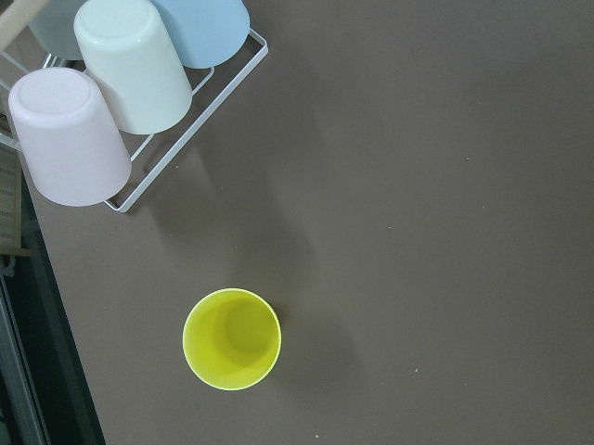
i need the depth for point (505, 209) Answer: approx. 411 millimeters
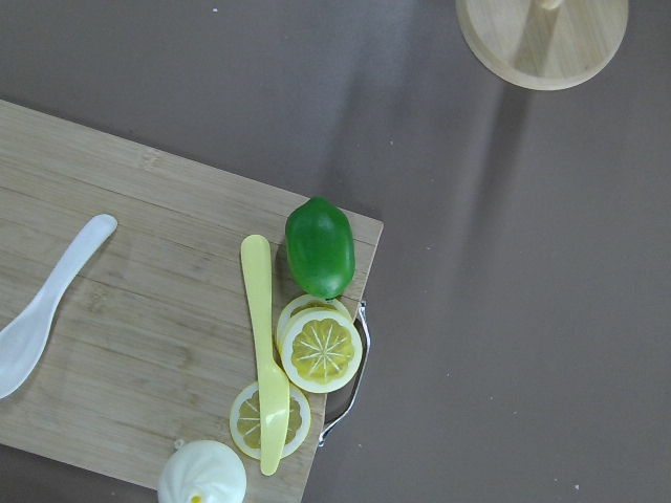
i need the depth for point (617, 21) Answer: approx. 410 millimeters
